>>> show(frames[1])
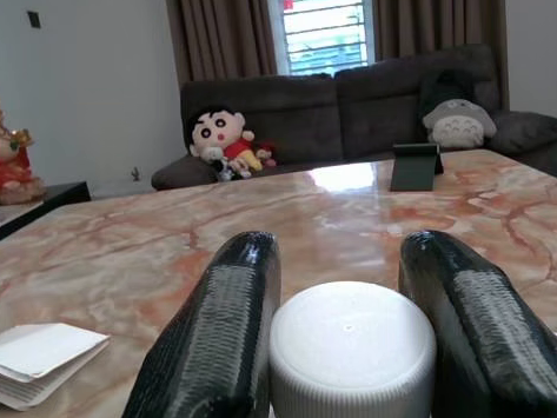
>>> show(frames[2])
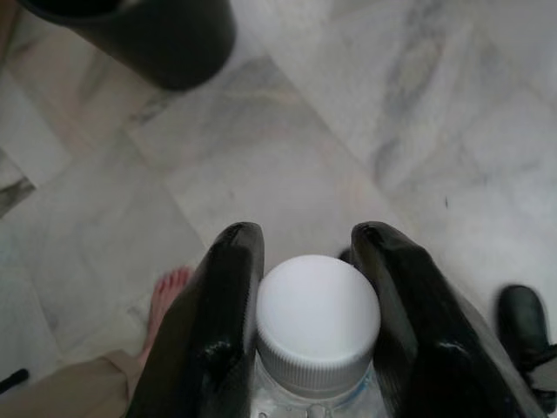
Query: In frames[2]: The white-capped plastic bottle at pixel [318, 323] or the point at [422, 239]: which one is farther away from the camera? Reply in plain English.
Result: The point at [422, 239], by depth.
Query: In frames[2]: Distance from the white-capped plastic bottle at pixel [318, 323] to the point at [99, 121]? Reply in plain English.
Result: I'd say 88.2 cm.
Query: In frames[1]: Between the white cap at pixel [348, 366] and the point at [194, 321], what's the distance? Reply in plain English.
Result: Around 2.4 cm, point to point.
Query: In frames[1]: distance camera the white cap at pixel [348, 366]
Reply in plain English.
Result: The white cap at pixel [348, 366] sits about 7.1 cm away.
